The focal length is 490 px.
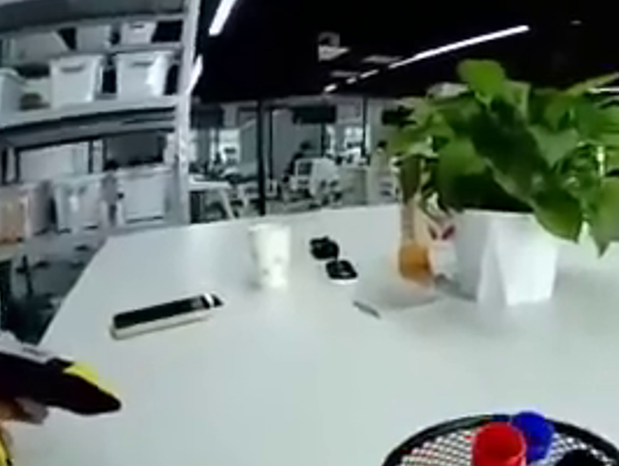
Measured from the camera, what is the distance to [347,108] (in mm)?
5865

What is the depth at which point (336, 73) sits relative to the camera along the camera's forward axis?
553.2 cm

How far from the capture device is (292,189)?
19.951 feet

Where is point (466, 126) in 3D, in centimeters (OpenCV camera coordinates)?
(18.8, -13.4, 57.9)

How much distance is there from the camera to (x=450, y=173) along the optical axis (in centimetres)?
54.9

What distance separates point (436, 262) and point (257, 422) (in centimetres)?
49.2

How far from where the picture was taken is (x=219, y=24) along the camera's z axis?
16.222 feet

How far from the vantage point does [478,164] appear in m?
0.542

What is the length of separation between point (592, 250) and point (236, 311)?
2.621ft

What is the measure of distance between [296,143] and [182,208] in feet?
12.930

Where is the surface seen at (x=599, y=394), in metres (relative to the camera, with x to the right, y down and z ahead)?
(0.243, 0.141, 0.350)

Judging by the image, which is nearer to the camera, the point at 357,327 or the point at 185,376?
the point at 185,376

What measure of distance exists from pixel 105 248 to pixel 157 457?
1.203m

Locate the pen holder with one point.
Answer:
[466,455]

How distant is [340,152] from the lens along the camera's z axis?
5.885 meters

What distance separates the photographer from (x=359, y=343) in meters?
0.539

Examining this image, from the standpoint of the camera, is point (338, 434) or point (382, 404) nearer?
point (338, 434)

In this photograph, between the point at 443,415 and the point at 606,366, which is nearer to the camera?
the point at 443,415
